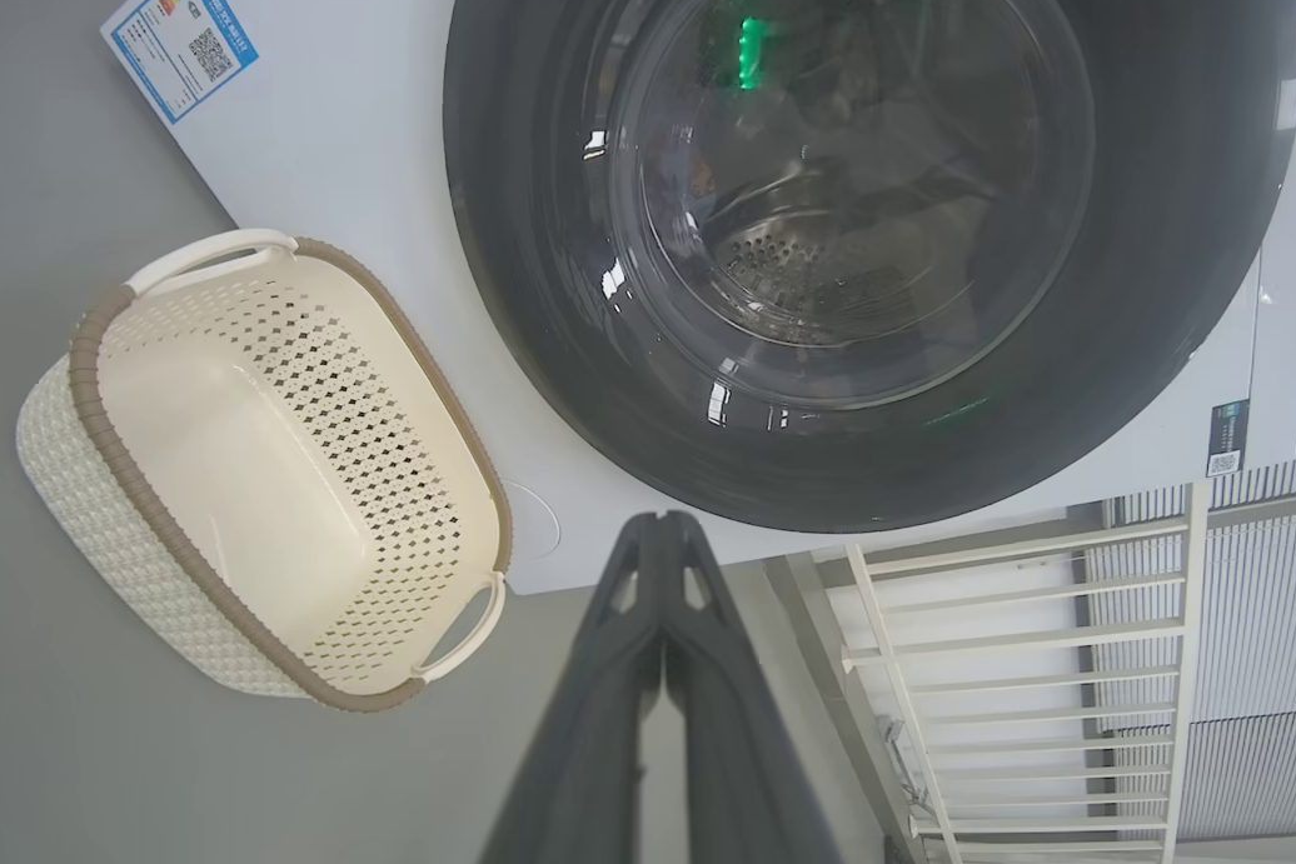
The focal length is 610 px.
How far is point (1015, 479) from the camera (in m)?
0.404
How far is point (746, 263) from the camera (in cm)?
44.3
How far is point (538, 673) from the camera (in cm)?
69.2
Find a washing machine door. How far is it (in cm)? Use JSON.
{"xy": [1131, 358], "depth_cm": 35.7}
